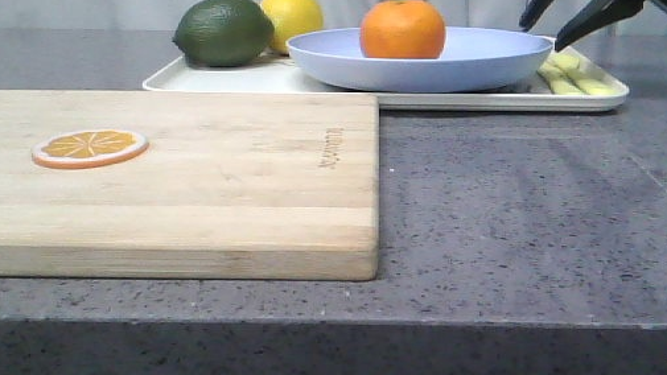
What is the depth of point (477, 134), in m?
0.48
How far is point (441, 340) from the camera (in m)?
0.24
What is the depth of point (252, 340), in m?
0.25
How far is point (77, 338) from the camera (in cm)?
24.7
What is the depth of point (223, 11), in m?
0.59
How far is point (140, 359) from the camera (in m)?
0.25
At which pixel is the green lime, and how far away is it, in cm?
(226, 31), 58.5 cm
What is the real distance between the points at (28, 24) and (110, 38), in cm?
10.3
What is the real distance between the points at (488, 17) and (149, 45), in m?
0.44
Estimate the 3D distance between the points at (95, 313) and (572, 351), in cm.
18.1
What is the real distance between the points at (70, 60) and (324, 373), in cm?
75.6
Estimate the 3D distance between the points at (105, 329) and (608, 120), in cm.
38.4
